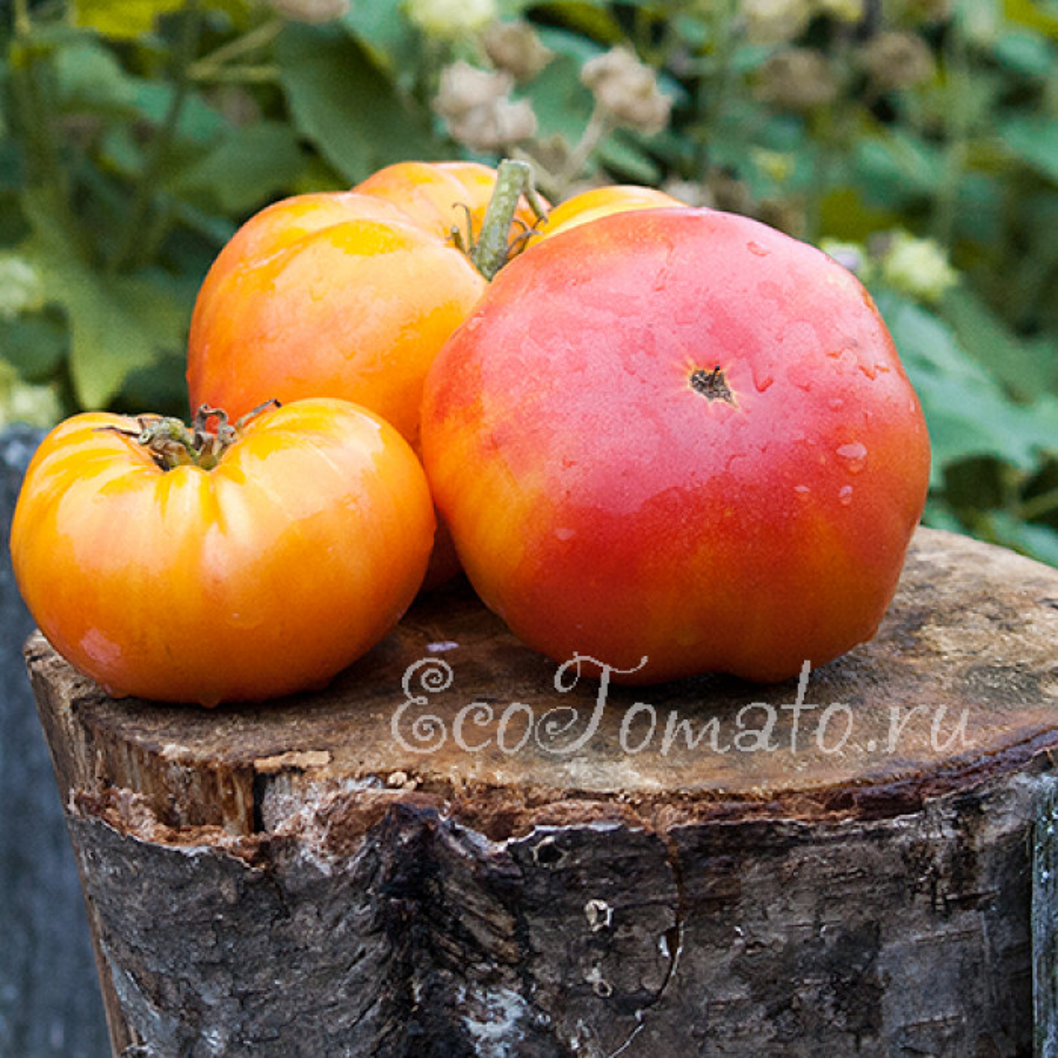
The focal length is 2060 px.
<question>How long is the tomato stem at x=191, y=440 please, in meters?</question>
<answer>Approximately 0.038 m.</answer>
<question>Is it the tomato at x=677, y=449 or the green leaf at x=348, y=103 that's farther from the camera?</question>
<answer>The green leaf.</answer>
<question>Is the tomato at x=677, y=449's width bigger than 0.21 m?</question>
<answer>No.</answer>
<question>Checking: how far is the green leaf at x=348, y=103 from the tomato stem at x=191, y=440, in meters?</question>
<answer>Approximately 0.313 m.</answer>
